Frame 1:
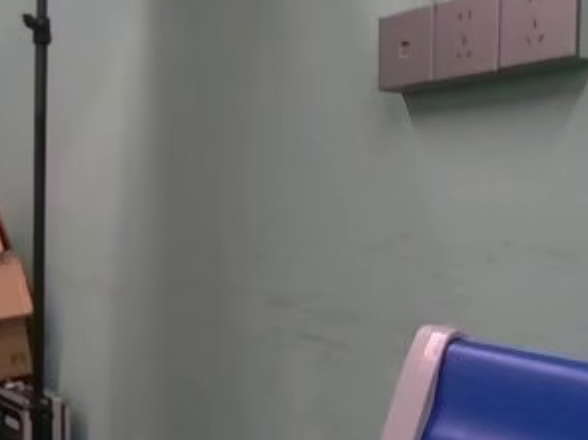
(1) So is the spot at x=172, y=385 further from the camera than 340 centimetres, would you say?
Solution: No.
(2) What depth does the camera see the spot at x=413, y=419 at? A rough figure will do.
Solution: 40 centimetres.
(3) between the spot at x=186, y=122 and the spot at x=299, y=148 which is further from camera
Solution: The spot at x=186, y=122 is the farther one.
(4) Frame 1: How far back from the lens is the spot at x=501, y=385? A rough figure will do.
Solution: 38 centimetres from the camera.
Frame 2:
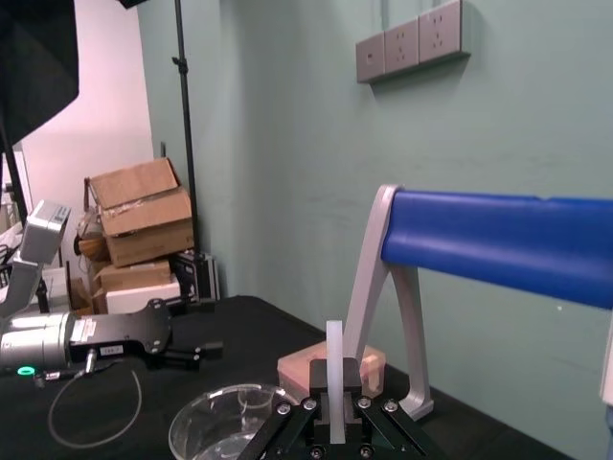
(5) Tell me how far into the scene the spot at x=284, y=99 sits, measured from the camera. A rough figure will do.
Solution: I'd estimate 115 centimetres.
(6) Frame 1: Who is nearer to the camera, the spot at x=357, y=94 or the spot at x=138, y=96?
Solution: Pretty sure it's the spot at x=357, y=94.
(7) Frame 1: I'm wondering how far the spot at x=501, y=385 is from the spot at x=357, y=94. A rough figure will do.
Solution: Estimated: 69 centimetres.
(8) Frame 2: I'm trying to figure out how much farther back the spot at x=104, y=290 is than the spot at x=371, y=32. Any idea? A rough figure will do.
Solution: Around 79 centimetres, I think.
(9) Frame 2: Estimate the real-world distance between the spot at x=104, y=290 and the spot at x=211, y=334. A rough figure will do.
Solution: Around 120 centimetres.
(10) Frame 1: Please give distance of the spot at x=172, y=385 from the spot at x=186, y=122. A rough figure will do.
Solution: Looks like 47 centimetres.
